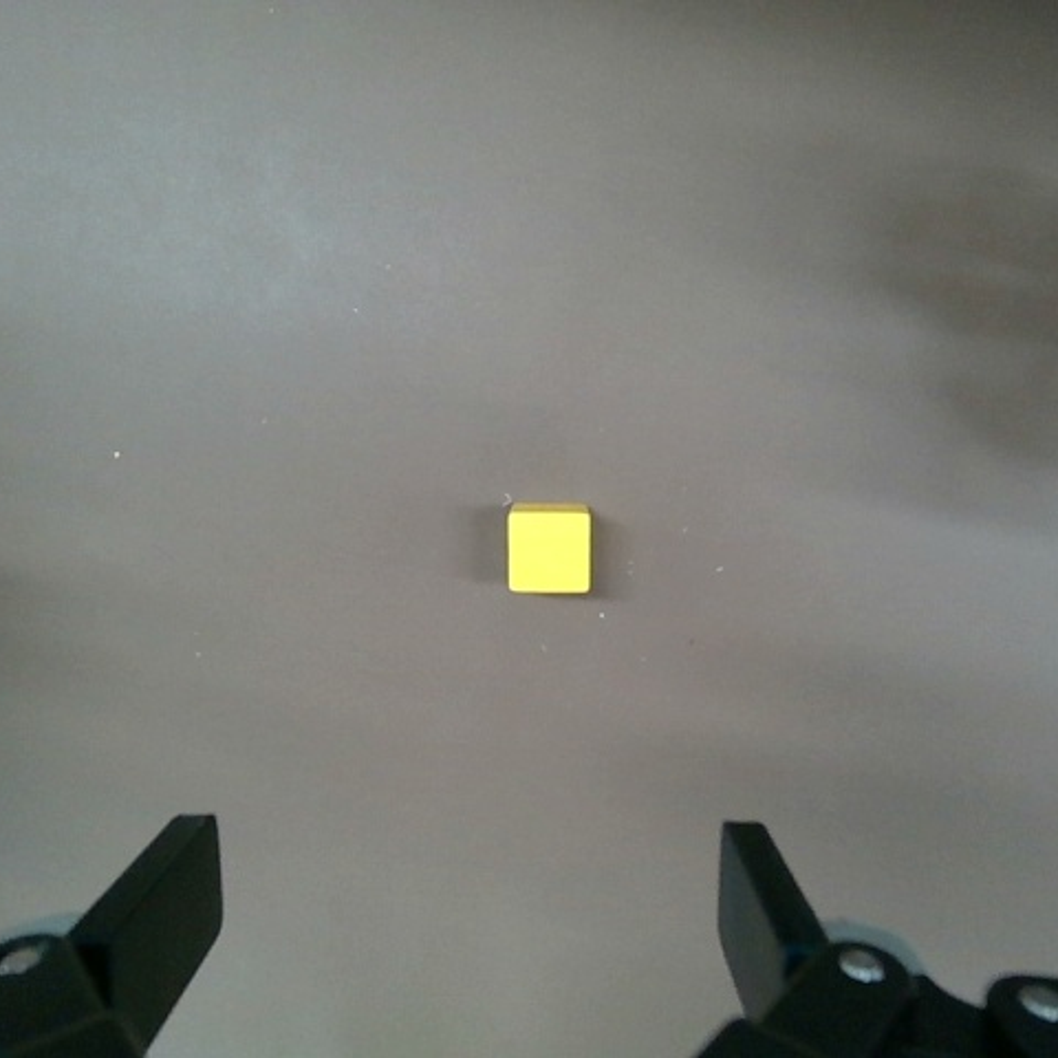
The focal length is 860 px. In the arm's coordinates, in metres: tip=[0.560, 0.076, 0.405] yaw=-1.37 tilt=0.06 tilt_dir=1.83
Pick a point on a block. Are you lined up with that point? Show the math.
Block: pixel (547, 549)
Going straight down, the gripper lands at: (548, 559)
Offset right in the picture ≈ -0.001 m
Offset up in the picture ≈ 0.006 m
Picture right, in the arm's axes = (cos(yaw), sin(yaw)) = (cos(-1.37), sin(-1.37)) = (0.199, -0.980)
Picture up, in the arm's axes = (-sin(yaw), cos(yaw)) = (0.980, 0.199)
Move = offset right × picture right + offset up × picture up = -0.001 × (0.199, -0.980) + 0.006 × (0.980, 0.199) = (0.006, 0.002) m
Target = tip + move = (0.560, 0.076) + (0.006, 0.002) = (0.566, 0.078) m
Length of the move = √(0.006² + 0.002²) = 0.006 m
Lined up (within 0.02 m)? 0.006 < 0.02, so yes
